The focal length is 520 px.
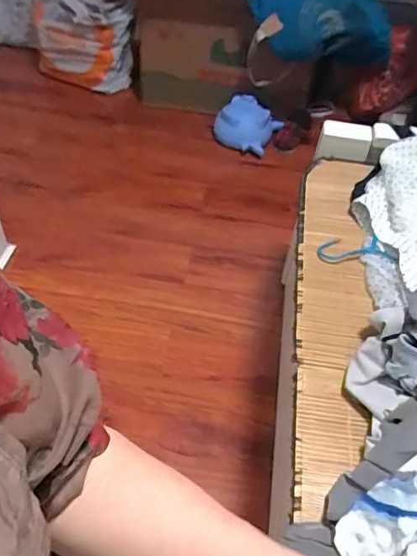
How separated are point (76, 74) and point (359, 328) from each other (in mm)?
1751

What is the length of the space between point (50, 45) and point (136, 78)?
0.368 metres

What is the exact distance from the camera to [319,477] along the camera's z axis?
25.70 inches

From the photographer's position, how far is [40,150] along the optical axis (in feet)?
6.019

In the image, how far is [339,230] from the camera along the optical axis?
94.6 cm

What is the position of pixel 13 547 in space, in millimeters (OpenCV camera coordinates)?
(-86, 119, 227)

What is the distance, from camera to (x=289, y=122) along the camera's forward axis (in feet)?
6.274

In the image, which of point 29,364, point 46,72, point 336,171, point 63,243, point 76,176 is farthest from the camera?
point 46,72

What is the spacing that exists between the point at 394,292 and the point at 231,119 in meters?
1.200

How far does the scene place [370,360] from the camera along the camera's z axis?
727 millimetres

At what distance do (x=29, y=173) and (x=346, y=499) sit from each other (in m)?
1.520

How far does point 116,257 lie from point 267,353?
503 mm

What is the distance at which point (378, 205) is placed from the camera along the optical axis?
0.957 m

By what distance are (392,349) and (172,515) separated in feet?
1.513

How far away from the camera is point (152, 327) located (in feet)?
4.211

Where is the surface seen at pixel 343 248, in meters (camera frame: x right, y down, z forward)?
(0.240, -0.053, 0.920)

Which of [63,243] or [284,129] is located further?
[284,129]

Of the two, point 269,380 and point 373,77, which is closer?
point 269,380

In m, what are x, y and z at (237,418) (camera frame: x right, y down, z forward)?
(0.066, 0.312, 1.145)

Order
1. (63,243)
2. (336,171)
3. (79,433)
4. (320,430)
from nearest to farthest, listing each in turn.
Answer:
(79,433), (320,430), (336,171), (63,243)

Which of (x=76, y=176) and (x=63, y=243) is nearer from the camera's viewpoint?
(x=63, y=243)

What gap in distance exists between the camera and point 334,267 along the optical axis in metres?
0.898

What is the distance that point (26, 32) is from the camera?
2.185 m
